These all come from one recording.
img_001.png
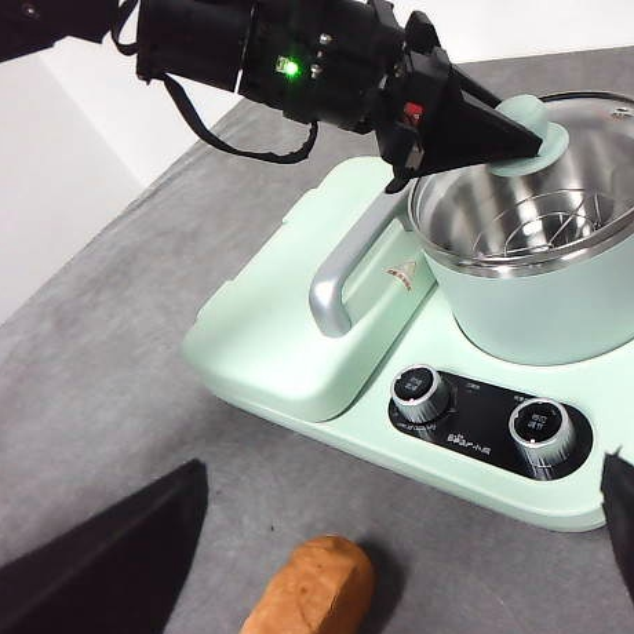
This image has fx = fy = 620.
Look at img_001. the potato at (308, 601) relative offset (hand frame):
54 millimeters left, 197 millimeters down and 167 millimeters forward.
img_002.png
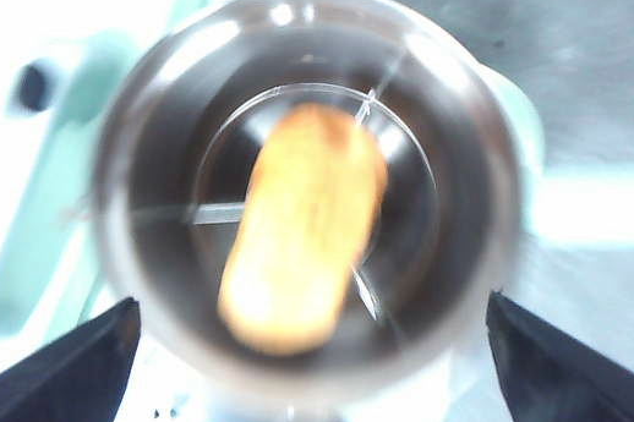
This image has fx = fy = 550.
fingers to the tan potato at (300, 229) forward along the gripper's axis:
70 millimeters.
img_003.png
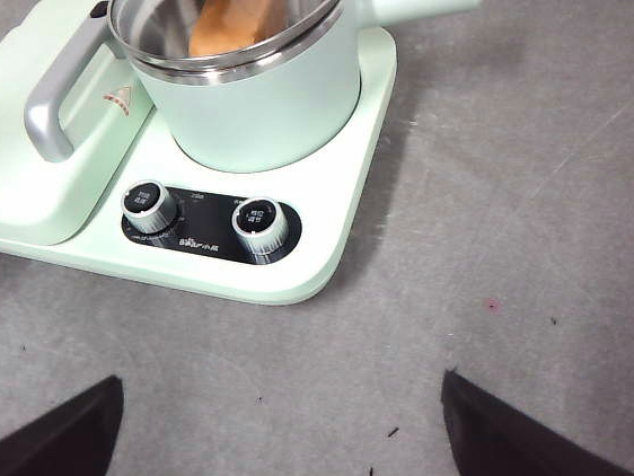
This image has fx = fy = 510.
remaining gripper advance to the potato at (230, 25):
254 millimeters.
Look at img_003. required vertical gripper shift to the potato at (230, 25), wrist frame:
99 millimeters up.
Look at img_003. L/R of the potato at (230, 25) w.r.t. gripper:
Left.
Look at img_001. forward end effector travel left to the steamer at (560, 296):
219 millimeters.
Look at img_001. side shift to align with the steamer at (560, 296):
85 millimeters right.
